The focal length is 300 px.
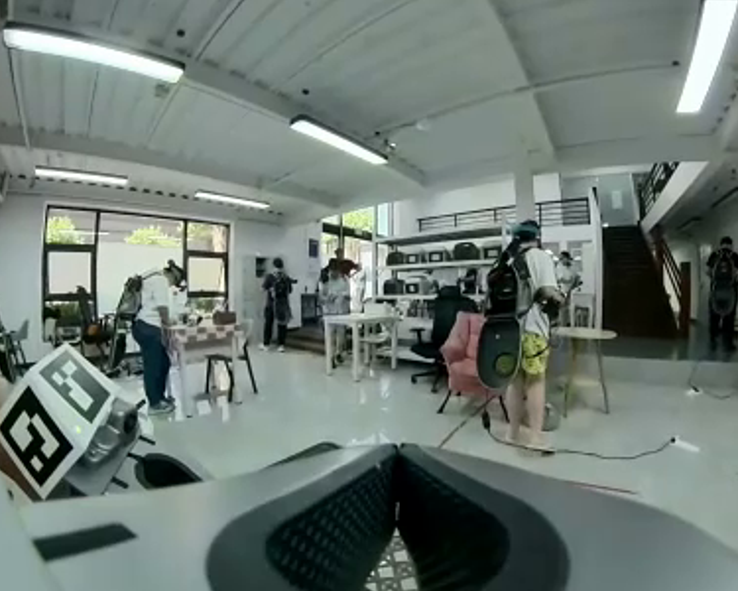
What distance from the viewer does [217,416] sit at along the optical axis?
2407 mm

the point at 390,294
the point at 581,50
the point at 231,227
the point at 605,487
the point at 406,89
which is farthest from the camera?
the point at 231,227

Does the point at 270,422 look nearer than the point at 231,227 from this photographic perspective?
Yes

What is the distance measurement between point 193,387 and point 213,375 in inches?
10.27

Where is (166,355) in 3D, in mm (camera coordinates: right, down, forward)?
(-1827, 520, 2426)

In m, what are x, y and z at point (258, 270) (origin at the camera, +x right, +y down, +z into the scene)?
(-2.018, -0.451, 5.356)

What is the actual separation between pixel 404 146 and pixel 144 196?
443.6 centimetres

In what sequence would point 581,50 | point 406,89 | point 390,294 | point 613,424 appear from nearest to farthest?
point 581,50
point 613,424
point 406,89
point 390,294

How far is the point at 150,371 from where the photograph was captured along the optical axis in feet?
7.488

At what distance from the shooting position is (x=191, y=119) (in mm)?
2629

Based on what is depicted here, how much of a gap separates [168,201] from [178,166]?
5.592 feet

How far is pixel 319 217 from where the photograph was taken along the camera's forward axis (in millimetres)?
5036

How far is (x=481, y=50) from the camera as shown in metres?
1.710

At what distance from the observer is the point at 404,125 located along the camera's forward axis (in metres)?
2.797

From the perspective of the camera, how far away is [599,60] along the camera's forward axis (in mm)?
1483

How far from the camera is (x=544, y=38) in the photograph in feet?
4.791

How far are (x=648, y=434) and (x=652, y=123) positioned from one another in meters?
2.997

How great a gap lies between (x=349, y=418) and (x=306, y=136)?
9.768 ft

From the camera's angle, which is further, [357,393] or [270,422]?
[357,393]

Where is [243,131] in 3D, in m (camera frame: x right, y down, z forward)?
(-1.406, -1.783, 2.962)

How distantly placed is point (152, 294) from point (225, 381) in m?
1.426

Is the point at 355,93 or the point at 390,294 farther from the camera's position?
the point at 390,294

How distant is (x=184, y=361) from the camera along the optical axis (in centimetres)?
229.4
